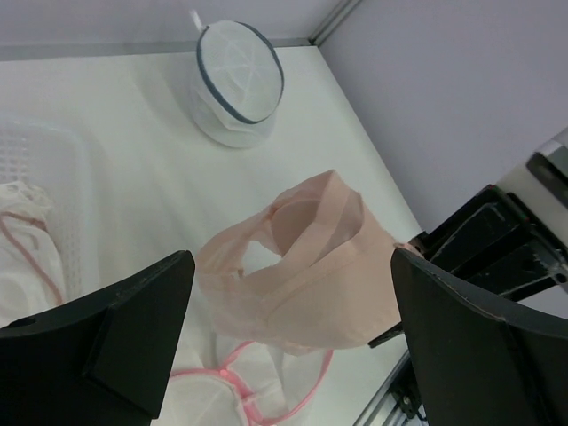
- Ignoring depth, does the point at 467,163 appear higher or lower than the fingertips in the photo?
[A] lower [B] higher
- [B]
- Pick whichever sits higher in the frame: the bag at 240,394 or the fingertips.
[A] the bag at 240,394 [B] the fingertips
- [B]
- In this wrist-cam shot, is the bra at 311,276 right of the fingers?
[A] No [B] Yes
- [B]
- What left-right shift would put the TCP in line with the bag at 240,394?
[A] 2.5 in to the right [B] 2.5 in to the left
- [B]
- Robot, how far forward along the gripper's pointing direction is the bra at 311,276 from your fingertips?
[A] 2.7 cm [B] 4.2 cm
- [A]
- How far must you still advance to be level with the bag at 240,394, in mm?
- 26 mm
